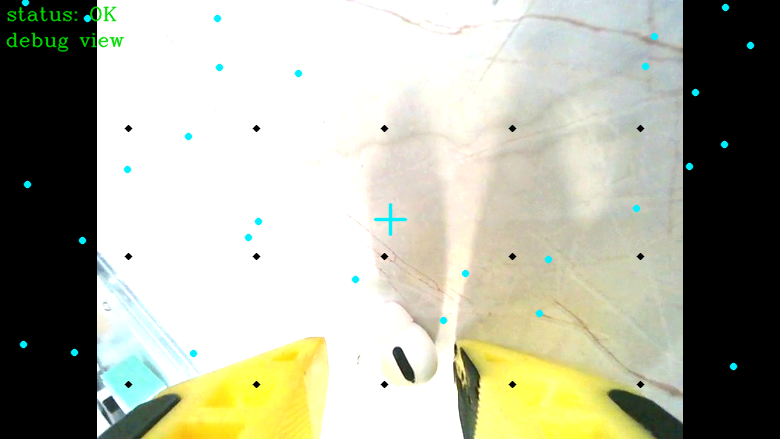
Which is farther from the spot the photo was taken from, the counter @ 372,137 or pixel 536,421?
the counter @ 372,137
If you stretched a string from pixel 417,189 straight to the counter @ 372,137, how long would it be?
1.5 centimetres
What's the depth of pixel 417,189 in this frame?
7.8 centimetres
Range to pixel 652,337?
6.2 centimetres
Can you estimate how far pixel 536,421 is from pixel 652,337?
2.6 centimetres
